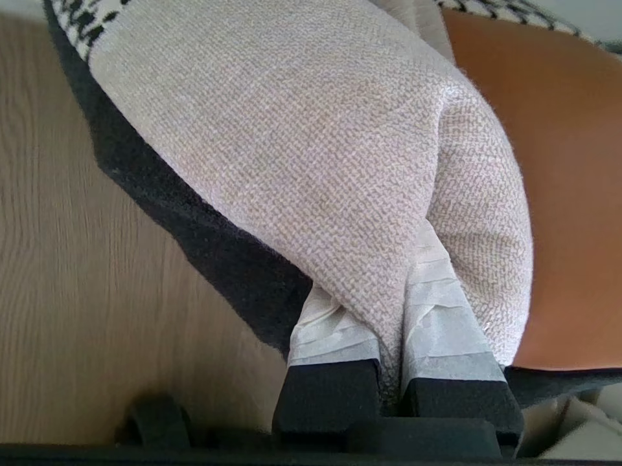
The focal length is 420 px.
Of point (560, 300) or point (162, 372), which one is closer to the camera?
point (560, 300)

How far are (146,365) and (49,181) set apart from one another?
0.915 ft

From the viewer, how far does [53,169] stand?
0.476m

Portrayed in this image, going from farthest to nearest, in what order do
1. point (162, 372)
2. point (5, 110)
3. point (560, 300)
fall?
point (162, 372)
point (5, 110)
point (560, 300)

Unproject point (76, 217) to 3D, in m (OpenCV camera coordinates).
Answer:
(-0.268, -0.017, 0.503)

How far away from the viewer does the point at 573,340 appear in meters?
0.186

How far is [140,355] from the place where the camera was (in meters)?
0.596

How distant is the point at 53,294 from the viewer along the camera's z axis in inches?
20.12

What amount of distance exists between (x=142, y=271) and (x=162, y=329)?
93 mm

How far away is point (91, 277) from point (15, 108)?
0.664 feet

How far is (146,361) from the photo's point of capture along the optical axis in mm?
604

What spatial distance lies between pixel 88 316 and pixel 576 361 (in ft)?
1.759

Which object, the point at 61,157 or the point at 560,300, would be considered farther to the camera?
the point at 61,157

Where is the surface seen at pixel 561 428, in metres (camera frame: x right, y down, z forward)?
(1.209, 0.948, 1.941)

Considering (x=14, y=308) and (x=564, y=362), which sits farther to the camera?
(x=14, y=308)

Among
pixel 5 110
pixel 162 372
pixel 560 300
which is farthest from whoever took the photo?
pixel 162 372

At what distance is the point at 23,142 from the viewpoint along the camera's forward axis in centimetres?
45.3

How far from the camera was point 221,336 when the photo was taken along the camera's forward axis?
666 millimetres

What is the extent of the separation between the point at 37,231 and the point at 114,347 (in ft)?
0.593

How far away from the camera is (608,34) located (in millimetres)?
452

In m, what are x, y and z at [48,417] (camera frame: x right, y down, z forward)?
(-0.329, 0.233, 0.548)

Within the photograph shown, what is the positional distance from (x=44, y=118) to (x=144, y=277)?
0.218 meters

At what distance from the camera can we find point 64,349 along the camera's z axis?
535mm
